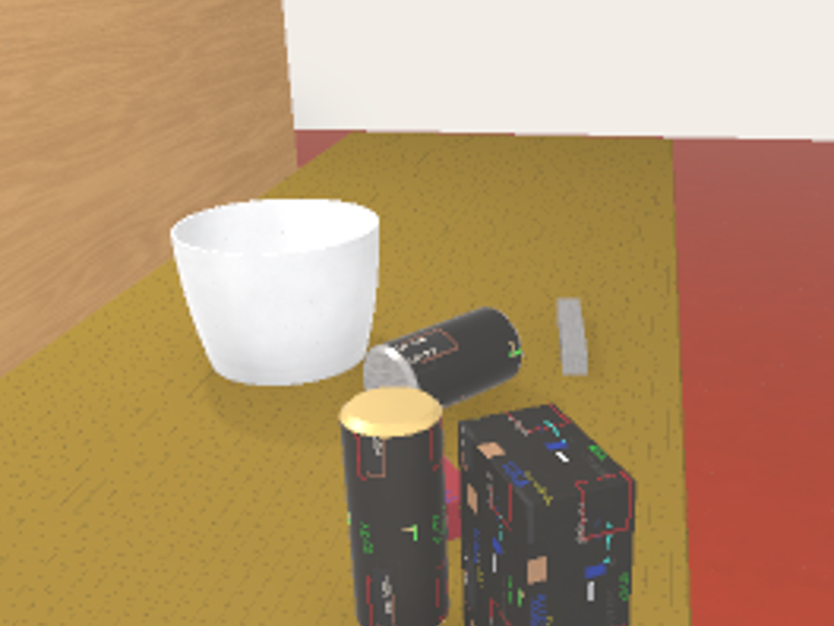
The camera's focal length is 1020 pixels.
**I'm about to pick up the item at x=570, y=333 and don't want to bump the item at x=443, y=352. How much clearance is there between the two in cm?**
5 centimetres

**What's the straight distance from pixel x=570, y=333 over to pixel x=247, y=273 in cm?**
29 centimetres

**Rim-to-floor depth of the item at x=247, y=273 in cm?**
12 centimetres

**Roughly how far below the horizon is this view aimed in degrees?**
21°

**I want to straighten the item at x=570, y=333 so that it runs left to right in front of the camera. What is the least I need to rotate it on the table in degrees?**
85°

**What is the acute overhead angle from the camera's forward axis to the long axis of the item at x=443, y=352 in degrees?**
49°

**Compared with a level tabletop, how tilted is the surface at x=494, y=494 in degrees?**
89°

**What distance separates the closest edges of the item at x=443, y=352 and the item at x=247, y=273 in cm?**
7 centimetres

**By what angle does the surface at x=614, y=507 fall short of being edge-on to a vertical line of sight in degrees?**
0°

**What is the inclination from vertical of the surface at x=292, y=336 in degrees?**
11°

